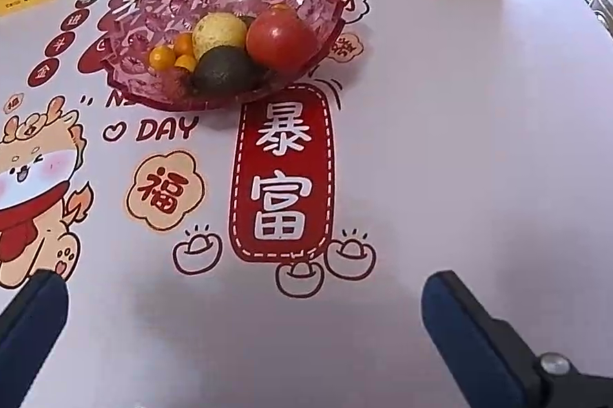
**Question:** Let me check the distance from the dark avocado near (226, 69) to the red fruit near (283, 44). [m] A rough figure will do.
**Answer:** I'd say 0.06m.

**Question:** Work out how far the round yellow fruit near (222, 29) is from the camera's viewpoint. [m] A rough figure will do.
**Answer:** 0.43m, roughly.

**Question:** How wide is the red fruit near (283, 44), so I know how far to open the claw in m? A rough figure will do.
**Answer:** 0.06m wide.

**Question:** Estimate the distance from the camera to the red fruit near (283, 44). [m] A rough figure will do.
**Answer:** Maybe 0.38m.

